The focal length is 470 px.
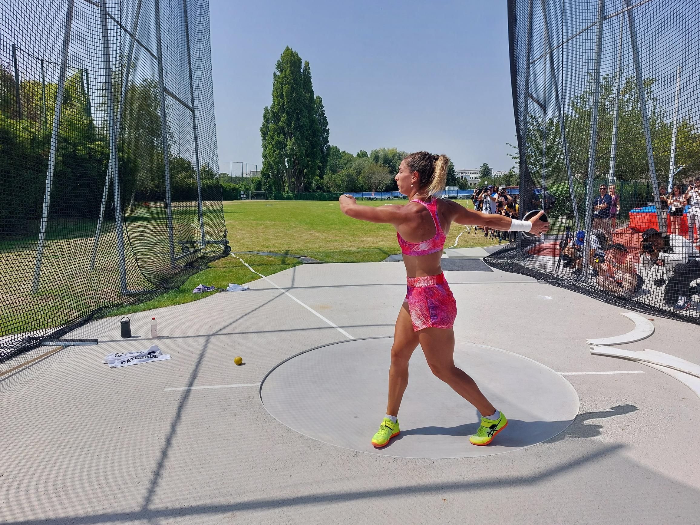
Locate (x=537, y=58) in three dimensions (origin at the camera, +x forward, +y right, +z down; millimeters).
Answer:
(8898, 3567, -3871)

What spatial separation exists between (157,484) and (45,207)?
5559 millimetres

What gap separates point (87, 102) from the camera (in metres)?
7.16

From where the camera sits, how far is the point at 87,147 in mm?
7770

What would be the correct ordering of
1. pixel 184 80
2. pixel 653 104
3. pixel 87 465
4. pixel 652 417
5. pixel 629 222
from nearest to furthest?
pixel 87 465
pixel 652 417
pixel 653 104
pixel 629 222
pixel 184 80

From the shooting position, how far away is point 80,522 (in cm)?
236

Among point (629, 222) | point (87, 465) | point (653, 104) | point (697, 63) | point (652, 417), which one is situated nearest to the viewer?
point (87, 465)

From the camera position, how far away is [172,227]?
1025 centimetres

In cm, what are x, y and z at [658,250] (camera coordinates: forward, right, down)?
(712, 469, -18)

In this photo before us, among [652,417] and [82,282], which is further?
[82,282]

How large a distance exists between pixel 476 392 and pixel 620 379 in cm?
201

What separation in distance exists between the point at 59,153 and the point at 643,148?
8789mm

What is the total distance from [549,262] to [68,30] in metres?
9.55

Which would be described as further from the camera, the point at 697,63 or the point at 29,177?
the point at 29,177

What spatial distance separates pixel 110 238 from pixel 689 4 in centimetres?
909

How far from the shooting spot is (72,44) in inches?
255

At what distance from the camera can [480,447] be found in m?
3.09

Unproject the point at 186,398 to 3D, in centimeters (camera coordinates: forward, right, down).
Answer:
(389, -136, 113)

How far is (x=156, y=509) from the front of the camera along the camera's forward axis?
8.08 ft

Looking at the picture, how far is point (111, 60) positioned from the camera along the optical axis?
287 inches

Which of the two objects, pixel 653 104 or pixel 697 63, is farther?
pixel 653 104

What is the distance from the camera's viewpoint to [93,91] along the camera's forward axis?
7.10 meters

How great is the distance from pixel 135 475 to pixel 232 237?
677 inches
